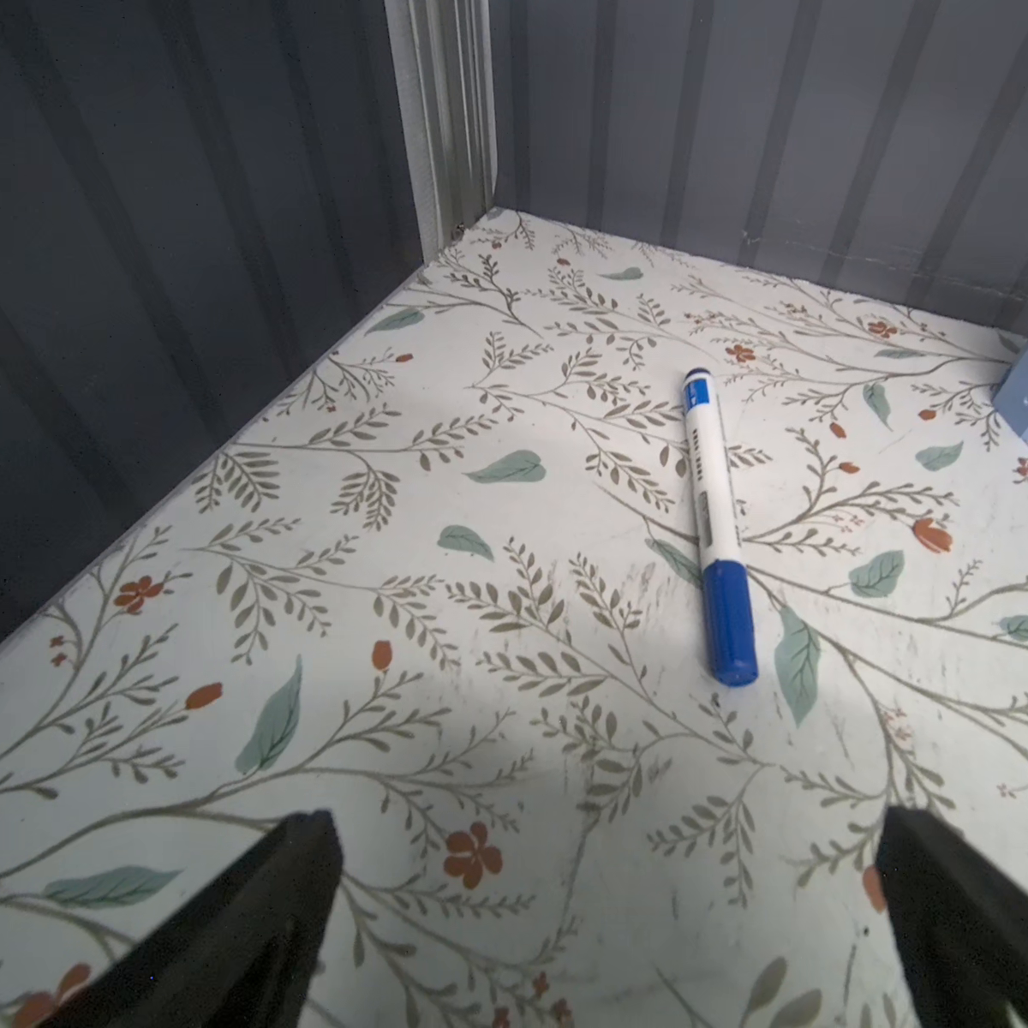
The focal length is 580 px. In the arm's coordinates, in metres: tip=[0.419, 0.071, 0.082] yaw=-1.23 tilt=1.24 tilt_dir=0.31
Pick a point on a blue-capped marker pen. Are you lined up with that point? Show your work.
Blue-capped marker pen: at (729, 618)
Where the gripper would land, going straight down: (578, 931)
Offset right in the image ~ 0.048 m
Offset up in the image ~ 0.078 m
Image right, in the arm's axes = (cos(yaw), sin(yaw)) = (cos(-1.23), sin(-1.23)) = (0.334, -0.942)
Image up, in the arm's axes = (-sin(yaw), cos(yaw)) = (0.942, 0.334)
Move = offset right * image right + offset up * image up = 0.048 * (0.334, -0.942) + 0.078 * (0.942, 0.334) = (0.090, -0.019) m
New position = tip + move = (0.419, 0.071) + (0.090, -0.019) = (0.509, 0.052) m
Length of the move = sqrt(0.090**2 + (-0.019)**2) = 0.092 m
Lined up (within 0.02 m)? 0.092 >= 0.02, so no
